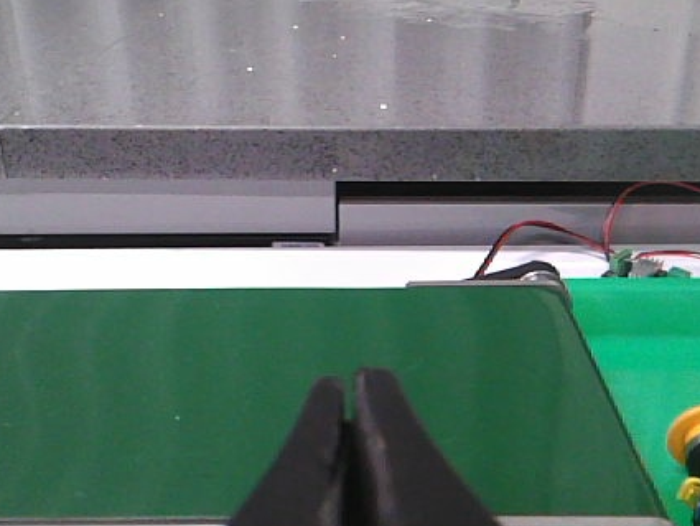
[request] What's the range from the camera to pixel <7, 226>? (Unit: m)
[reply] About 0.593 m.
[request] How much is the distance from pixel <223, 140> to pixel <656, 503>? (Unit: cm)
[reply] Approximately 36.5 cm.
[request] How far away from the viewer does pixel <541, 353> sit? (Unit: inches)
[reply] About 13.7 in from the camera.
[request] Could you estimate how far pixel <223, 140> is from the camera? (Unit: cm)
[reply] It's about 54.2 cm away.
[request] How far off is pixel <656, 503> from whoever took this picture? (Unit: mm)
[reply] Approximately 273 mm.
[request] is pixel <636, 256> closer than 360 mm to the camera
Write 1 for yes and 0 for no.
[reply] 0
